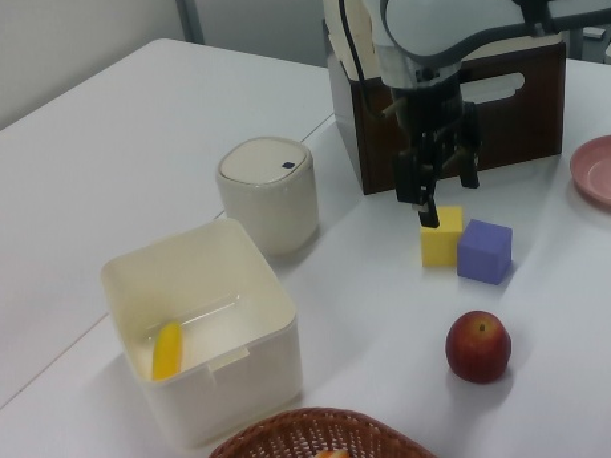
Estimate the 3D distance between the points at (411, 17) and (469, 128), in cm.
29.1
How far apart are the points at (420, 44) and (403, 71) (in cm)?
13.5
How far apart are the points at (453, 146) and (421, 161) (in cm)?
4.5
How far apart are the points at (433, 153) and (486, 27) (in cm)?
24.0
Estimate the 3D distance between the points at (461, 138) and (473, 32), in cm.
25.3
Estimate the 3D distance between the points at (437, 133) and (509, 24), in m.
0.244
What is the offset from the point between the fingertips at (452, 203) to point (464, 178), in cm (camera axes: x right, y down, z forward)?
1.7, -2.8, 3.0
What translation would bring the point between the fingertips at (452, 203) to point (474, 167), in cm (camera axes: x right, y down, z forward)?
2.8, -4.1, 1.3
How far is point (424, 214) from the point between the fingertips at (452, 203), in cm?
6.0
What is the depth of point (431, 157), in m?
0.886
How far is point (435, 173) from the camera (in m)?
0.884
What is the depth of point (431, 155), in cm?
88.5
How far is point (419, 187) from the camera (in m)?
0.869
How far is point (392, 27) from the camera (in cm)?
70.8
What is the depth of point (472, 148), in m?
0.949
